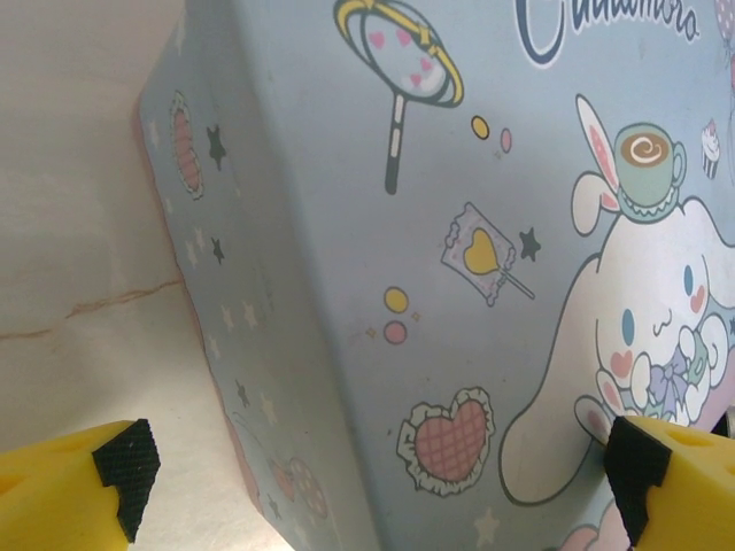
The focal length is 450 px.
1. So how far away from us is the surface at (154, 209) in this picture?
About 11.0 cm.
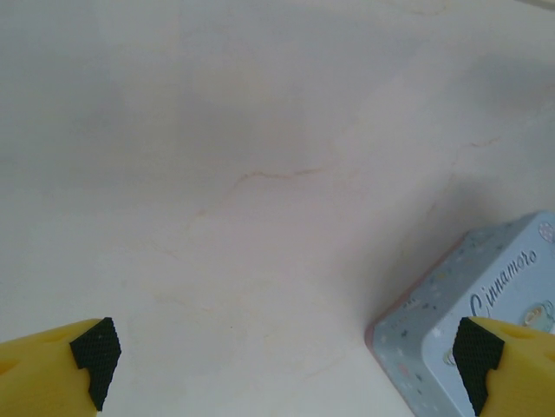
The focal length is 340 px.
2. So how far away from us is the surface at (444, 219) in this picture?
About 33.5 cm.
